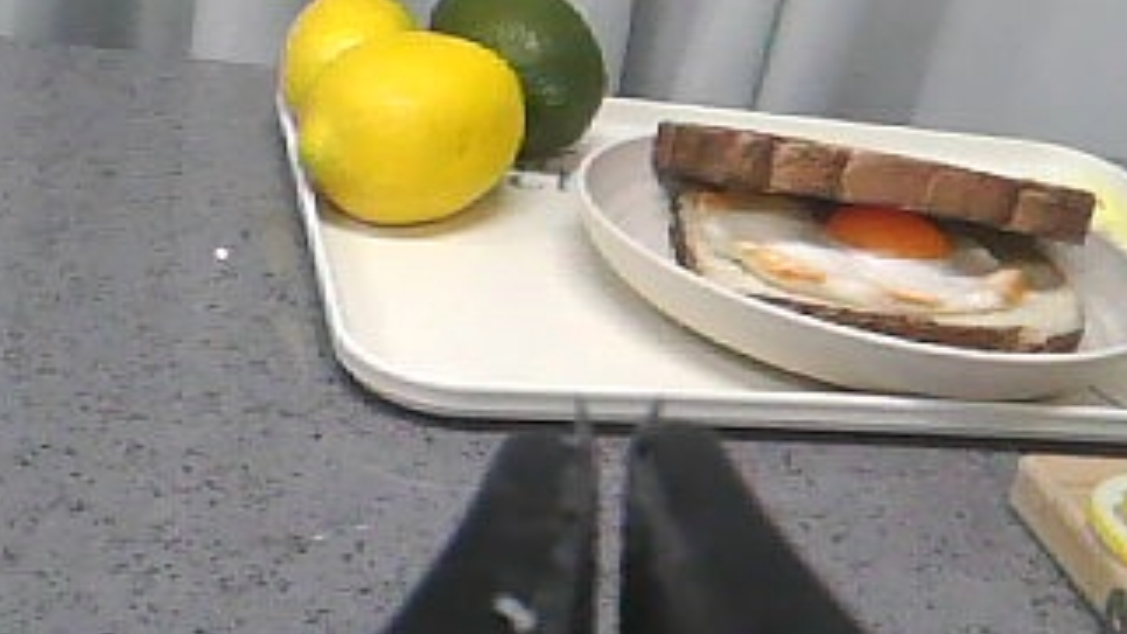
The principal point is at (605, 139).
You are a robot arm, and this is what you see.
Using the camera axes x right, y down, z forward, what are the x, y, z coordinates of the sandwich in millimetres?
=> [92, 34, 561]
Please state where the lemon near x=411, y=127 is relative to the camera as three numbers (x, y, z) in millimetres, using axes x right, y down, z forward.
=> [-63, -4, 553]
